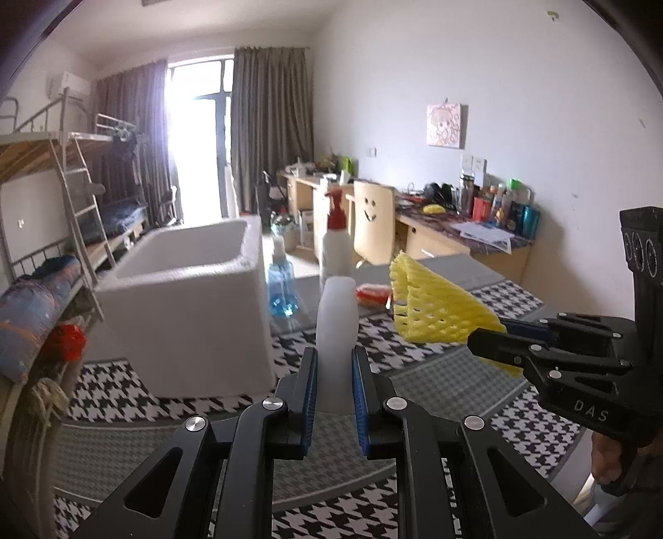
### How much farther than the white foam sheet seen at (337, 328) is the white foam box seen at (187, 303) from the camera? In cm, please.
About 6.9 centimeters

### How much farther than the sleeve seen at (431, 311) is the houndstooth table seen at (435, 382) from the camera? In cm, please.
About 14.4 centimeters

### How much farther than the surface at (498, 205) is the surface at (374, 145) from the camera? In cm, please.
About 99.5 centimeters

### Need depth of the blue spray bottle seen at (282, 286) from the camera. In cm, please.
About 38.2 centimeters

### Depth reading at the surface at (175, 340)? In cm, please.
About 20.6 centimeters

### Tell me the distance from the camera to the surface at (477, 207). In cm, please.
About 106.0 centimeters

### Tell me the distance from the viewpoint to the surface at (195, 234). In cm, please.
About 30.9 centimeters

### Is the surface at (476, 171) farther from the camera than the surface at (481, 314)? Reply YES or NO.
YES

